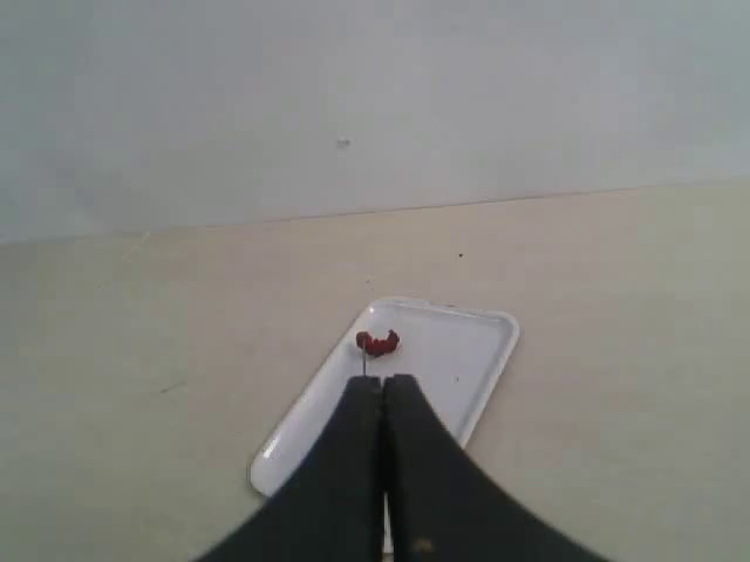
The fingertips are 33.4 cm off the table.
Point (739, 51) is 14.4 cm above the table.
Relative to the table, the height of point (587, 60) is 16.6 cm.
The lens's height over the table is 42.6 cm.
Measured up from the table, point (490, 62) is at 18.7 cm.
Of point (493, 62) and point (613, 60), point (613, 60) is lower.
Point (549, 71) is 16.2 cm above the table.
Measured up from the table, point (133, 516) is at 0.0 cm.
